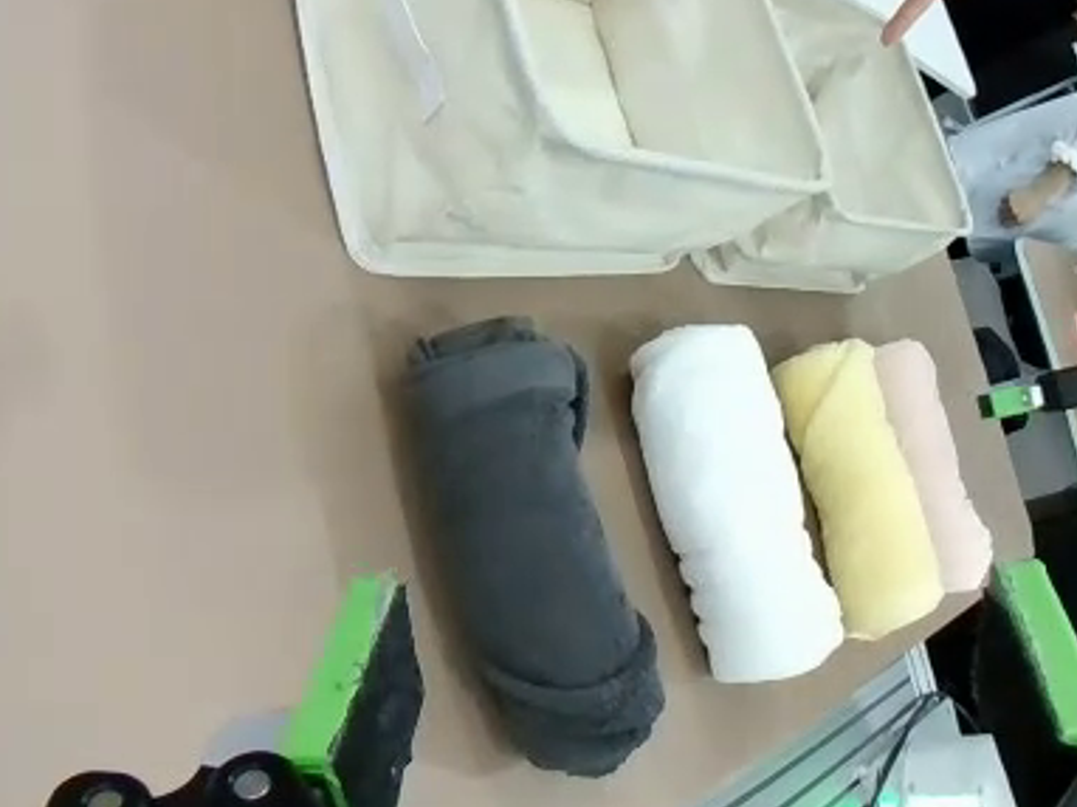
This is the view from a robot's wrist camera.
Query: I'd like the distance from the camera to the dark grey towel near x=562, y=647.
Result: The dark grey towel near x=562, y=647 sits about 41.7 cm away.
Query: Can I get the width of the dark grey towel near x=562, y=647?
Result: Just about 7.2 cm.
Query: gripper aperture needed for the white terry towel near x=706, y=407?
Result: Around 8.4 cm, I'd say.
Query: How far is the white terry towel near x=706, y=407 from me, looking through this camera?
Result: It's 57.2 cm away.
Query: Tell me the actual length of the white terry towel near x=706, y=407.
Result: Approximately 20.7 cm.
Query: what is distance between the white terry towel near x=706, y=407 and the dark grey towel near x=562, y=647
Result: I'd say 19.0 cm.
